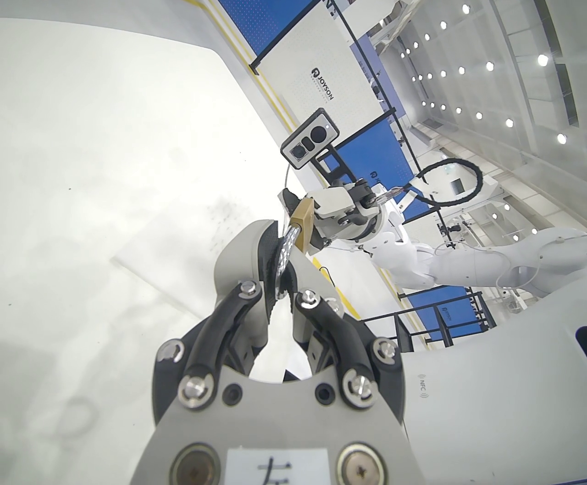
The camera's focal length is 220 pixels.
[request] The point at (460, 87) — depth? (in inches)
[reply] 200.1 inches
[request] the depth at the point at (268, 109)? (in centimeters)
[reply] 258.6 centimeters
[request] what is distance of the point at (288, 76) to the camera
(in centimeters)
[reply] 259.9 centimeters
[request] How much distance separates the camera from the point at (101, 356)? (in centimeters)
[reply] 18.4 centimeters
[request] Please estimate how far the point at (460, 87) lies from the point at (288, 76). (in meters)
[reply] 5.322 meters
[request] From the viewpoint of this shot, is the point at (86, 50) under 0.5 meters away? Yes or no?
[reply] yes
